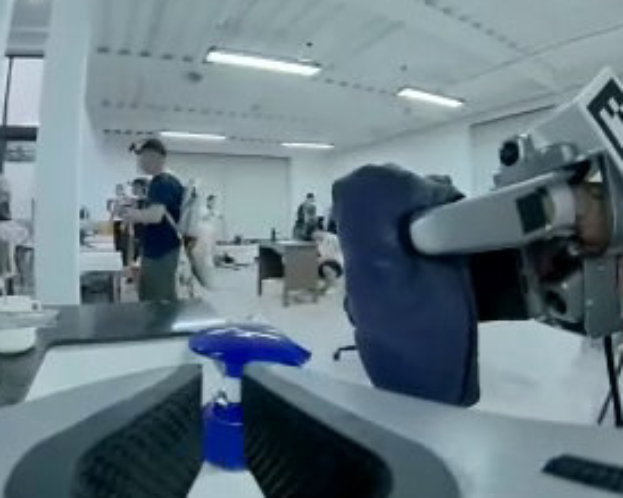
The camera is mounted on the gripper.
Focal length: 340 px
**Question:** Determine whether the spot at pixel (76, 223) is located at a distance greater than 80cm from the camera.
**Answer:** yes

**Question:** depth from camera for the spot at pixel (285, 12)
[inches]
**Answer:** ~97.6in

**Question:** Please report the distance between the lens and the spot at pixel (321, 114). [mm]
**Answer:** ~4488mm

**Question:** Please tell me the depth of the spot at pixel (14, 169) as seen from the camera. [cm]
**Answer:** ~423.7cm

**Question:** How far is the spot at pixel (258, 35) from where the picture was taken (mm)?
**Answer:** ~2786mm

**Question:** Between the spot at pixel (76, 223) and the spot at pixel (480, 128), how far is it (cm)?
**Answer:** ~499.4cm

